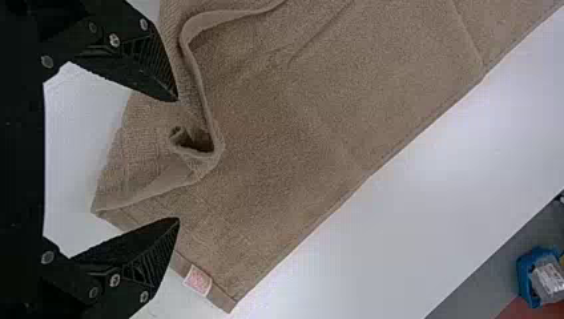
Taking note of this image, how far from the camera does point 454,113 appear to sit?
35.0 centimetres

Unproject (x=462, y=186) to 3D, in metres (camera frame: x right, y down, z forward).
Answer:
(0.228, 0.037, 0.371)

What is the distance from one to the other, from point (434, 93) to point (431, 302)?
280mm

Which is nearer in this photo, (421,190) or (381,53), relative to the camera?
(381,53)

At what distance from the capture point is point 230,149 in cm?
27.7

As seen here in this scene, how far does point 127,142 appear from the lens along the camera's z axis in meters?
0.247

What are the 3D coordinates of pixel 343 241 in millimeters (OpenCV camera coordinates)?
(67, 97, 338)

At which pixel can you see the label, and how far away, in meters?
(197, 279), 0.289 meters

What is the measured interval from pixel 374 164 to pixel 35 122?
0.290 m

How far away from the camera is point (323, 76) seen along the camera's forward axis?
0.289 m

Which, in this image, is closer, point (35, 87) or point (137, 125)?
point (35, 87)

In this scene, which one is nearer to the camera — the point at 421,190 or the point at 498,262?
the point at 421,190

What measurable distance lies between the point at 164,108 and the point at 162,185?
67 mm

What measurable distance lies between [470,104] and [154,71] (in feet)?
1.177

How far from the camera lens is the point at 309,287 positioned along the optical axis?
336 millimetres

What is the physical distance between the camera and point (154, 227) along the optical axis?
0.161 meters

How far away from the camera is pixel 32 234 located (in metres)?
0.095

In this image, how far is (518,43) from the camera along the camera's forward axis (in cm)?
33.8
